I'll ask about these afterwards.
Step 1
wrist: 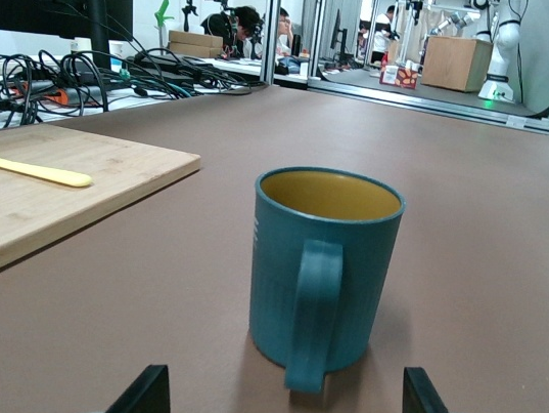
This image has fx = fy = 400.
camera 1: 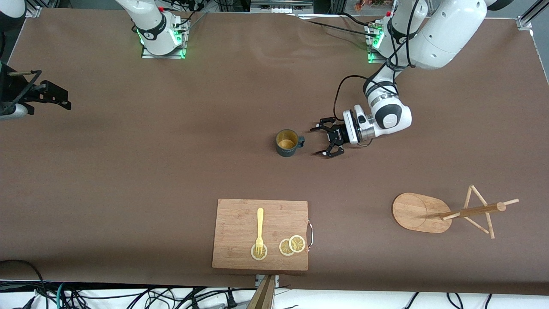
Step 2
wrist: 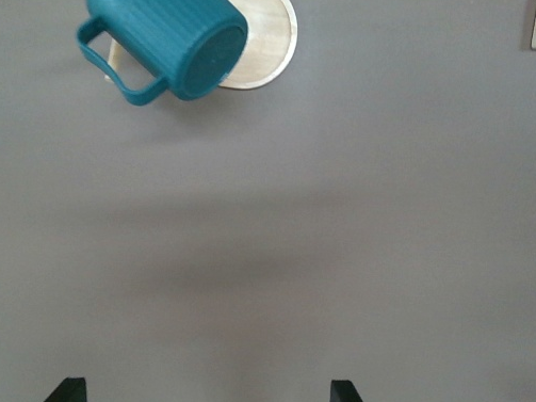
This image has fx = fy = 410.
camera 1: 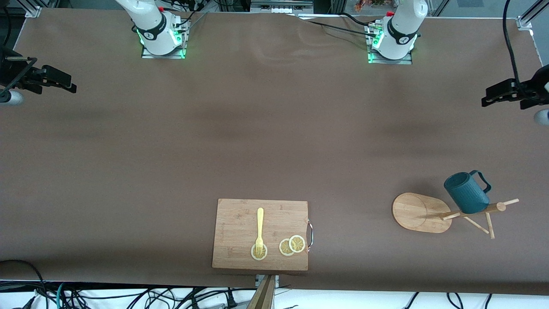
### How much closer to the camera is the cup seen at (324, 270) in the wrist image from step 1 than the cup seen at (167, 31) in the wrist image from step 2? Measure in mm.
104

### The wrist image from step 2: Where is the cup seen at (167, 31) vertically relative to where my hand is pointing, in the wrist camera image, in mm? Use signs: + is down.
-185

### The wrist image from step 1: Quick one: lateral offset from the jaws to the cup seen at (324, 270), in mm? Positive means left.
-15

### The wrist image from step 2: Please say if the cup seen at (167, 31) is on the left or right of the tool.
left

